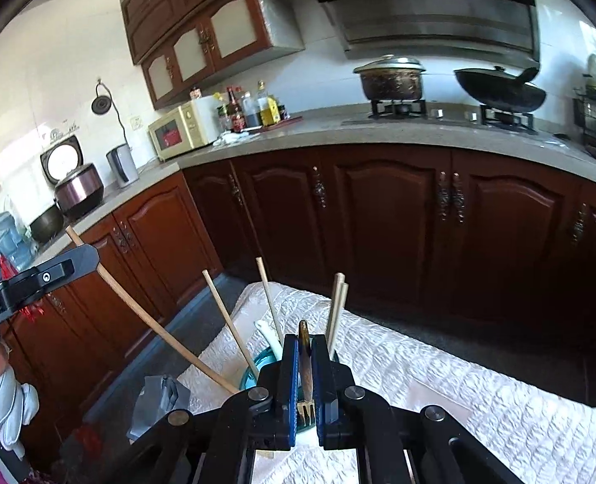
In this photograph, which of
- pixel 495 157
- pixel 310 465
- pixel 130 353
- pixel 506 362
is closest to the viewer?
pixel 310 465

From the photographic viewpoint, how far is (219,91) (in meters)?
1.460

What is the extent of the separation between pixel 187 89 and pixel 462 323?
183.3 centimetres

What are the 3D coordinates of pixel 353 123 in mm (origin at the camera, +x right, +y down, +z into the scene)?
(169, -374, 735)

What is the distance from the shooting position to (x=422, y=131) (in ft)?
1.817

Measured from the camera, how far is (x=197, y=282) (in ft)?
4.567

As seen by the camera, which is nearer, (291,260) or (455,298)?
(455,298)

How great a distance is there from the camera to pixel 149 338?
1.149 metres

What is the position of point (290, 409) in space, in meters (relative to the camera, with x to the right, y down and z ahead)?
(-0.002, 0.052, 0.068)

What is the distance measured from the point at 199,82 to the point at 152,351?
153.0 centimetres

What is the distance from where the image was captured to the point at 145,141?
1474mm

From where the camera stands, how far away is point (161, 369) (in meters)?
1.066

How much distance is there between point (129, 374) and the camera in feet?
3.386

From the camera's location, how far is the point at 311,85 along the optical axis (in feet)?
3.865

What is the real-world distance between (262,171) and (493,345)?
3.707 feet

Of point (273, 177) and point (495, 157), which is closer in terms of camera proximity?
point (495, 157)

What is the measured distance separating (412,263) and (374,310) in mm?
314

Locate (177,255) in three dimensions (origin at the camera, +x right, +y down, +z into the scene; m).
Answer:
(-0.632, 0.056, 1.252)

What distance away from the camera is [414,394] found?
0.933ft

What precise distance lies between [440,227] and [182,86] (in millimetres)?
1522

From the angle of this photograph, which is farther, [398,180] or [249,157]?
[249,157]

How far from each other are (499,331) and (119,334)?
1.680 meters

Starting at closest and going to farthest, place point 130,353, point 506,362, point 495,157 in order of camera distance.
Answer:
point 495,157, point 506,362, point 130,353
